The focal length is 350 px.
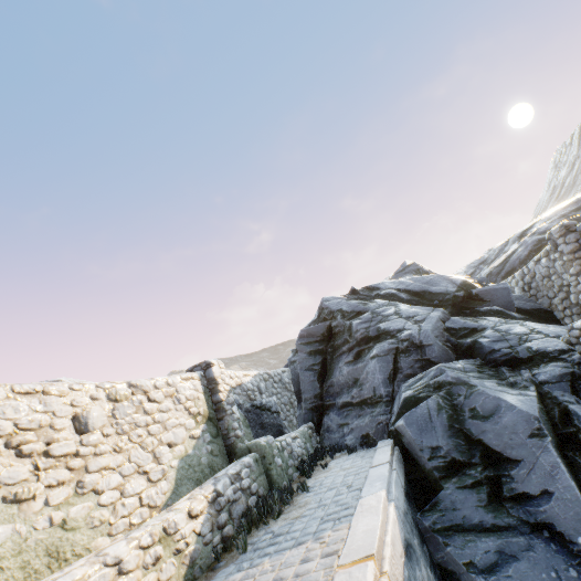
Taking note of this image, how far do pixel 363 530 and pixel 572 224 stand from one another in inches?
292

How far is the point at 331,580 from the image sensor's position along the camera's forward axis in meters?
3.10

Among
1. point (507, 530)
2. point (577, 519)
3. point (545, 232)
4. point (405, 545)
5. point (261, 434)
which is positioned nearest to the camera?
point (405, 545)

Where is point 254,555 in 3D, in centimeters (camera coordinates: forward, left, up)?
(442, 45, -345)

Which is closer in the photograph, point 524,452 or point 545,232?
point 524,452

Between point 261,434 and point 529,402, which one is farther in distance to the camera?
point 261,434

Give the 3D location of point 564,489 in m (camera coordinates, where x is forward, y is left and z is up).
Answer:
(5.23, -4.45, -3.24)

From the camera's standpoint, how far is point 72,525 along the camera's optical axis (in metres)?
4.14

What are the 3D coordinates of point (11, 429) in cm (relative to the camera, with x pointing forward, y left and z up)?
(407, 309, -157)

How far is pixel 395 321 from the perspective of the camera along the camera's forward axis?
9332mm

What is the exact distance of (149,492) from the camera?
5312 mm

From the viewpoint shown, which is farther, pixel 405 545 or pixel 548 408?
pixel 548 408

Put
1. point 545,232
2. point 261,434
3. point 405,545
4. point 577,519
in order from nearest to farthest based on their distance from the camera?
point 405,545 → point 577,519 → point 261,434 → point 545,232

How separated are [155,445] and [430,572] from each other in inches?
192

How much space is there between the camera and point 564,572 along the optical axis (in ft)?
15.9

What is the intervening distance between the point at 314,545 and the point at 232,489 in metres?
2.15

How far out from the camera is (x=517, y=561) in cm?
511

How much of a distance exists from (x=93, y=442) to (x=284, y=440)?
4642 millimetres

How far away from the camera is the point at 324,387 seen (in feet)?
36.3

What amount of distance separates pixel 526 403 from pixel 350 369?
451 cm

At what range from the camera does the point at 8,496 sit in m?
3.73

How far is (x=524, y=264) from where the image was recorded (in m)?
15.6

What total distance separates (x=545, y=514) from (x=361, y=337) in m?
5.37
